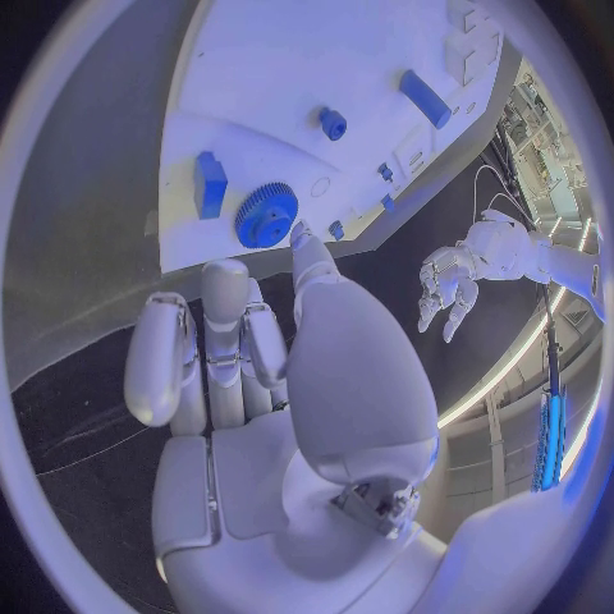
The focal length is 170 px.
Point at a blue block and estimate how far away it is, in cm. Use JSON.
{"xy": [210, 184], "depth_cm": 6.7}
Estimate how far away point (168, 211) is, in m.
0.086
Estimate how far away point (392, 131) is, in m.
0.128
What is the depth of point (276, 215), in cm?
13.1
